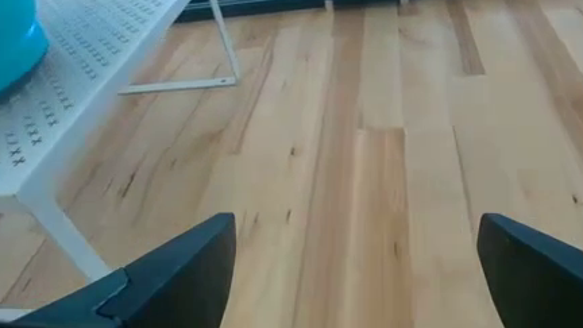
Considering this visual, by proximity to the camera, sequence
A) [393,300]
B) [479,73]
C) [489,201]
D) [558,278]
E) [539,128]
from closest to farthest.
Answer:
[558,278]
[393,300]
[489,201]
[539,128]
[479,73]

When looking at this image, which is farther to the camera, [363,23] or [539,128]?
[363,23]

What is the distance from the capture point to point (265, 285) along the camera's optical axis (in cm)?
31.0

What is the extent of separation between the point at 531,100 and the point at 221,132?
305 mm

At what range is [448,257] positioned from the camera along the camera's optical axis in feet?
0.966

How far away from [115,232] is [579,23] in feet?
1.764

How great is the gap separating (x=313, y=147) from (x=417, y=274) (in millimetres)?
162

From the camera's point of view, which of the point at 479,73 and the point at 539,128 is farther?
the point at 479,73

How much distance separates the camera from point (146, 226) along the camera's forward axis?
37.8cm

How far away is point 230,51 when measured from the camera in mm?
498

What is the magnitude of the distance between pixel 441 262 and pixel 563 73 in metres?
0.263

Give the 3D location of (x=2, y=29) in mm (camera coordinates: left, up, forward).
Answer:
(177, 83, 279)

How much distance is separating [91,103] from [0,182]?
69 millimetres

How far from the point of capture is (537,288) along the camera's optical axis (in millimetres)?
79

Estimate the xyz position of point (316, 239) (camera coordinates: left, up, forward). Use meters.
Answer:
(-0.019, -0.057, 0.330)

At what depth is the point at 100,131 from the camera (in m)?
0.503

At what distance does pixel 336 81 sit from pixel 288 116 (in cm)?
7.5

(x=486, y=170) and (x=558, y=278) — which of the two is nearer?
(x=558, y=278)

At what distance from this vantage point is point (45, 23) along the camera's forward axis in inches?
15.27

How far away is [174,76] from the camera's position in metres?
0.569

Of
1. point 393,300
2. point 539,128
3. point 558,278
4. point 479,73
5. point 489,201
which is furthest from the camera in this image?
point 479,73

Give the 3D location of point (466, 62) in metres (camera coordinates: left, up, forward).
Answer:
(-0.192, 0.111, 0.464)

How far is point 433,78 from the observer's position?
0.452 meters
